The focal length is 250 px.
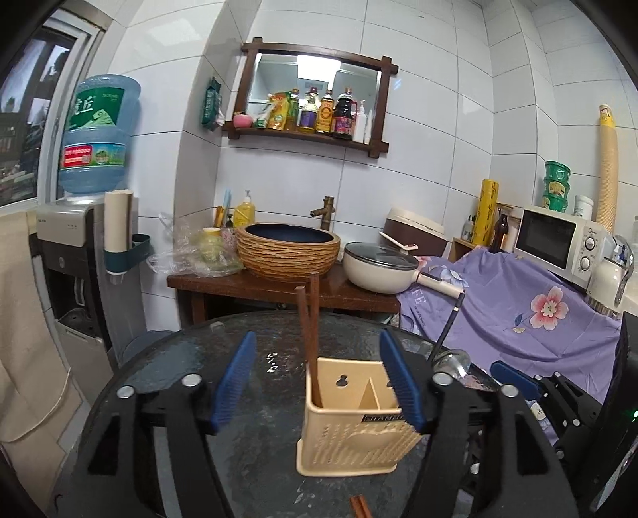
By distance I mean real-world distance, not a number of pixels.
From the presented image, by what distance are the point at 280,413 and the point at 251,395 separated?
59 mm

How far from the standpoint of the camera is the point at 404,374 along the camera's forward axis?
9.1 centimetres

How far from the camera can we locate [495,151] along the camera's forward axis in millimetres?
1056

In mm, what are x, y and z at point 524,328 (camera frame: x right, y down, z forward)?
(721, 212, 613)

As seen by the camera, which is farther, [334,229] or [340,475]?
[334,229]

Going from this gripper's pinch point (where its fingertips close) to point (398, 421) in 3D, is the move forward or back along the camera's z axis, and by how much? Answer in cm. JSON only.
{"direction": "forward", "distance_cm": 5.7}

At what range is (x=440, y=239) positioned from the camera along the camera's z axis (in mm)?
996

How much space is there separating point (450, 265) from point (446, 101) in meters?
0.932

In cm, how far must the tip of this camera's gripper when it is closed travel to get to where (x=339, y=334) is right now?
47.1

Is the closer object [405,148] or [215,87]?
[215,87]

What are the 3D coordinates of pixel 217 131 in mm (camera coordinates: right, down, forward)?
(-456, -616, 912)

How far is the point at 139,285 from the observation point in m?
0.763

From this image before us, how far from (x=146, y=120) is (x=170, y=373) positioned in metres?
0.819

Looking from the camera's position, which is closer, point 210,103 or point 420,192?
point 210,103

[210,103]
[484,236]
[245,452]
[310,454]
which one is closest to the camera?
[310,454]

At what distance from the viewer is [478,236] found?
1.071 metres

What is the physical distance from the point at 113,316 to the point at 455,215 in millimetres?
1648

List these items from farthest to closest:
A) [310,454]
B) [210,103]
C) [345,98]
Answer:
[345,98] → [210,103] → [310,454]

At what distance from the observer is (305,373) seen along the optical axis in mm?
428

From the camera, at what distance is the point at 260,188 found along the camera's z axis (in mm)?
1092

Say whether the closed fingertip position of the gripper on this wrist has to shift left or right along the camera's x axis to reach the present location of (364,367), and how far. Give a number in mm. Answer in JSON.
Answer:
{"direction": "right", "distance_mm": 50}

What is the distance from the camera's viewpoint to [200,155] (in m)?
0.819

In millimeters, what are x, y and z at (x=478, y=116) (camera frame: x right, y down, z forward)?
(957, -907, 1016)

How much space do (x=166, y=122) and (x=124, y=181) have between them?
25.4 centimetres

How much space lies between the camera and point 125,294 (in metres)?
0.663

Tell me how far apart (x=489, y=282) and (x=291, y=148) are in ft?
3.511

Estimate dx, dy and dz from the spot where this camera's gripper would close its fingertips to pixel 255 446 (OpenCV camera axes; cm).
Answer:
(-8.5, 20.9, 13.0)
